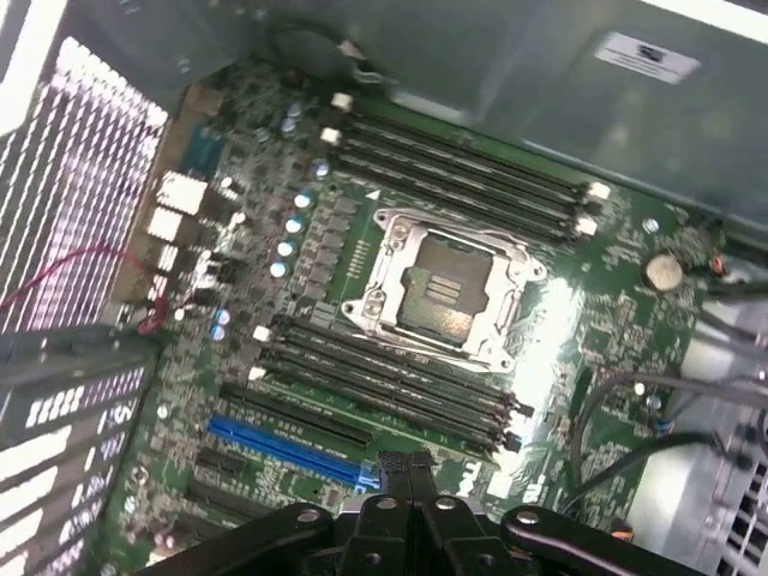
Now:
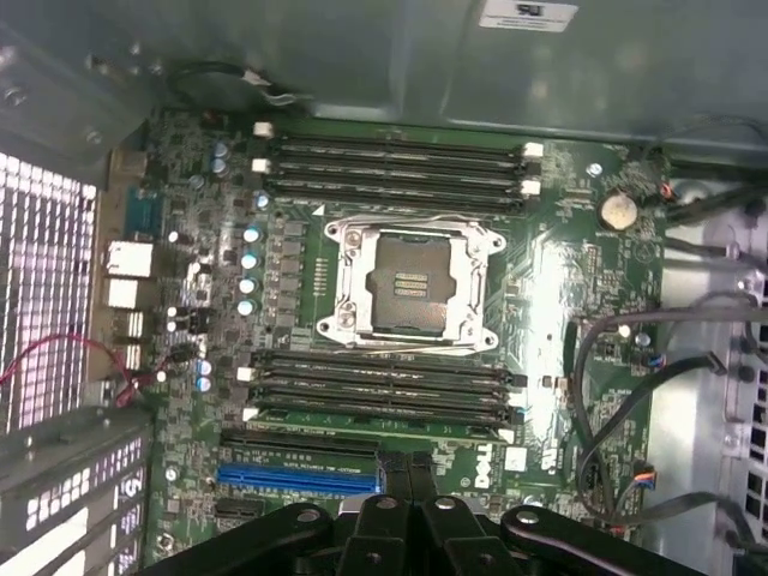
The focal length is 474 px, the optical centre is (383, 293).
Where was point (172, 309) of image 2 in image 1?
[207, 251]
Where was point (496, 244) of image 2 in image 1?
[536, 272]
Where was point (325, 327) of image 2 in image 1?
[350, 308]
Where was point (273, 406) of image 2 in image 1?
[279, 372]
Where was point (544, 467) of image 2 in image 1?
[525, 500]
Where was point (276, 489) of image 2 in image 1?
[260, 452]
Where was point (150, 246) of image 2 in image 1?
[204, 185]
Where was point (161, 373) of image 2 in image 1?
[180, 312]
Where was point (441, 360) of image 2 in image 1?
[453, 370]
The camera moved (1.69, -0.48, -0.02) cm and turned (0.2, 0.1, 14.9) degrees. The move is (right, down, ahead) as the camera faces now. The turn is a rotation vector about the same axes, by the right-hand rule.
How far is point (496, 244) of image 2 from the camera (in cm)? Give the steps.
In image 1: (536, 272)
Lens distortion: small
With the camera's turn undone = (536, 272) rotated by (-0.2, -0.1, -14.9) degrees = (525, 235)
Disparity in x = 525 − 496 = 29 px
Pixels from centre = 525 − 383 = 142 px
Depth = (focal length × move right − pixels from centre × move ahead) ÷ disparity = (474 × 1.69 − 142 × (-0.02)) ÷ 29 = (801.06 − (-2.84)) ÷ 29 = 803.9 ÷ 29 = 27.7 cm
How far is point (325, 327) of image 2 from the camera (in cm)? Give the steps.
In image 1: (350, 308)
Lens distortion: small
With the camera's turn undone = (350, 308) rotated by (-0.2, -0.1, -14.9) degrees = (354, 318)
Disparity in x = 354 − 325 = 29 px
Pixels from centre = 354 − 383 = -29 px
Depth = (focal length × move right − pixels from centre × move ahead) ÷ disparity = (474 × 1.69 − (-29) × (-0.02)) ÷ 29 = (801.06 − 0.58) ÷ 29 = 800.48 ÷ 29 = 27.6 cm
